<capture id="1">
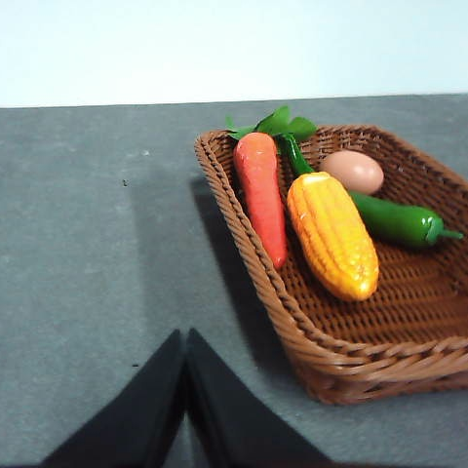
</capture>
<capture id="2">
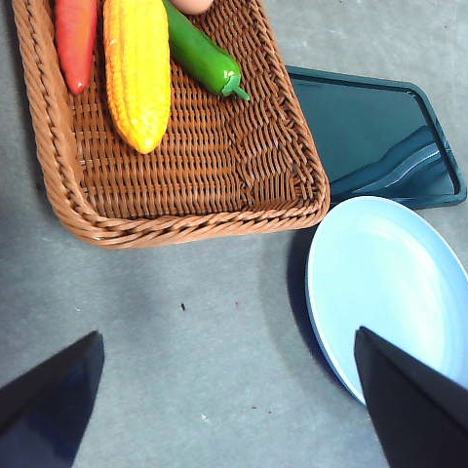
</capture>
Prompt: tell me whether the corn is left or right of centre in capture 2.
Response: Left.

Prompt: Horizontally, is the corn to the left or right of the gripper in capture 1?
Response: Right.

